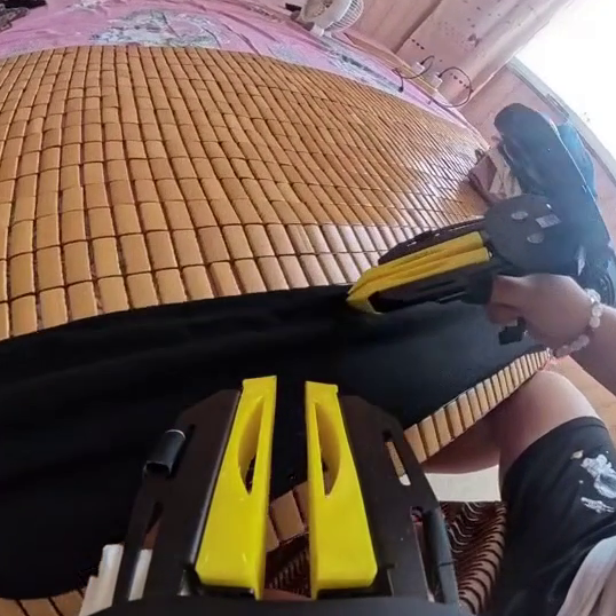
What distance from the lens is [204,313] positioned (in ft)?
0.789

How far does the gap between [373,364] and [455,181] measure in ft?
1.896

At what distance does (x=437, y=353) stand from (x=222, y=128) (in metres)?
0.383

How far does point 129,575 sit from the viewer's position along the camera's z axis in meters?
0.045

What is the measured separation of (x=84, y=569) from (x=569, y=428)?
1.792ft

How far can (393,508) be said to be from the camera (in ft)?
0.215

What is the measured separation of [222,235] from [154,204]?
0.071 m

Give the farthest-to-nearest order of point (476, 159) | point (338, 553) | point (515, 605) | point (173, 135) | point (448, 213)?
1. point (476, 159)
2. point (448, 213)
3. point (173, 135)
4. point (515, 605)
5. point (338, 553)

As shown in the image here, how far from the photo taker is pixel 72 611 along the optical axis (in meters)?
0.102

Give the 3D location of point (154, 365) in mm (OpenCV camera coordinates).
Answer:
(-105, 36, 202)

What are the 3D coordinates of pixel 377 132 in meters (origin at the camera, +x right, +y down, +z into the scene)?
(0.136, -0.355, 0.600)

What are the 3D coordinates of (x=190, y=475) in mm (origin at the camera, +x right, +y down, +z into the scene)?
(-31, 42, 72)

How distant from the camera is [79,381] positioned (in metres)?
0.174

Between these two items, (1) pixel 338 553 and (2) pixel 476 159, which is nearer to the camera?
(1) pixel 338 553

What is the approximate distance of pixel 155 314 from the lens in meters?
0.222

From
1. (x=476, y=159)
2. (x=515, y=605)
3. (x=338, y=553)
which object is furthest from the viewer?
(x=476, y=159)

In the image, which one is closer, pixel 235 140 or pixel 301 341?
pixel 301 341

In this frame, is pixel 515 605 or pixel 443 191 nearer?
pixel 515 605

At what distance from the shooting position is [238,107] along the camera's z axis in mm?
439

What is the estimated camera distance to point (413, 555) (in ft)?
0.174

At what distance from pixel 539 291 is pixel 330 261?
20.0cm

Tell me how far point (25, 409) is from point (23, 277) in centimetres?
10.4

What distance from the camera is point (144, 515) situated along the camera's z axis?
0.197 feet
